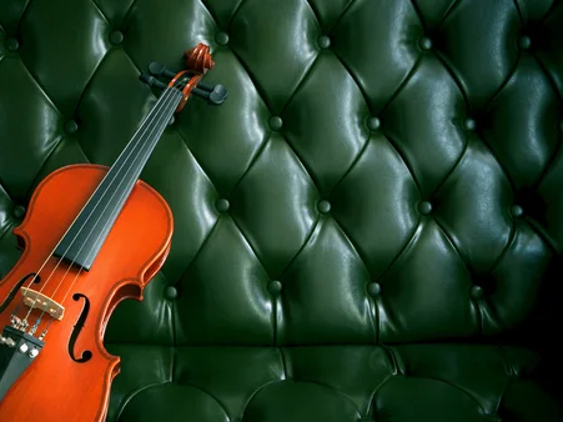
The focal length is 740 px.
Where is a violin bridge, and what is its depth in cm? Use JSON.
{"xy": [43, 302], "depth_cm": 66.1}
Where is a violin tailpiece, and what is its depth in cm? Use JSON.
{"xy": [3, 377], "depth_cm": 62.2}
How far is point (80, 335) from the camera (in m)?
0.66
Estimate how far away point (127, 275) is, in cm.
71.7
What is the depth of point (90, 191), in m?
0.77
